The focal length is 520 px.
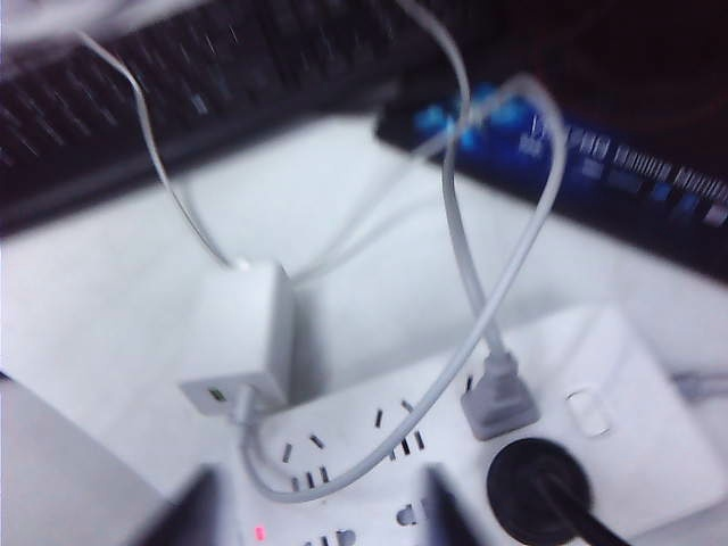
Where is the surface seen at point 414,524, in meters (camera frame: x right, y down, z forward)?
(0.017, 0.099, 0.204)

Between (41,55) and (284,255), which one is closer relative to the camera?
(284,255)

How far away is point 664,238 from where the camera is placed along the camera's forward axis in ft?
0.874

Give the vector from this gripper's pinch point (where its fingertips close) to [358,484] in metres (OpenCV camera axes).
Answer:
(0.004, 0.050, 0.116)

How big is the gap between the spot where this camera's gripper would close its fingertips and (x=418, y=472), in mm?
127

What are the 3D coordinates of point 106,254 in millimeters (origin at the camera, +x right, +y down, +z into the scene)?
(-171, -11, 336)

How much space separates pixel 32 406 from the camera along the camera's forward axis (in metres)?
0.292

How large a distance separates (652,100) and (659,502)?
22.4 centimetres

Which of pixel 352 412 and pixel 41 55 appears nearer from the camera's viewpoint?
pixel 352 412

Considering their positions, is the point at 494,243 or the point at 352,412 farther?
the point at 494,243

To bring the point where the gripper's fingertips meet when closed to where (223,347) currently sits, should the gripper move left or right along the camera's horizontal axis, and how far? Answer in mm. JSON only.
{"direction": "left", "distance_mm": 60}

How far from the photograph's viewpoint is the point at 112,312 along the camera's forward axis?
314 millimetres

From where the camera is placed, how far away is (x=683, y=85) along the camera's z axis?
30.5cm

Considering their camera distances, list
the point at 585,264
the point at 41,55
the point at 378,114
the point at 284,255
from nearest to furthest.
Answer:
the point at 585,264
the point at 284,255
the point at 378,114
the point at 41,55

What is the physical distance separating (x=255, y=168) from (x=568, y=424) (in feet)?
0.818

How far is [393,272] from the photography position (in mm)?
293

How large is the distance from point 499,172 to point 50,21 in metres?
0.456

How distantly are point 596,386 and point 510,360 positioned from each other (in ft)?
0.137

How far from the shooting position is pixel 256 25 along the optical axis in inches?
14.64

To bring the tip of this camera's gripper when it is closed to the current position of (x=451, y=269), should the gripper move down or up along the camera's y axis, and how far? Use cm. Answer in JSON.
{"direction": "up", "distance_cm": 3.8}

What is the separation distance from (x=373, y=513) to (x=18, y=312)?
26.1 cm

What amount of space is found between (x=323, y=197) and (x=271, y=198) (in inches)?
1.39

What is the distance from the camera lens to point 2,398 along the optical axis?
298mm

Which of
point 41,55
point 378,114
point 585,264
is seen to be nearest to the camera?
point 585,264

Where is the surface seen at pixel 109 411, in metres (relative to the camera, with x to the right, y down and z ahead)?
(-0.141, 0.076, 0.281)

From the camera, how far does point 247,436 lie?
0.230 meters

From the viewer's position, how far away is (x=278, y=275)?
26.4 centimetres
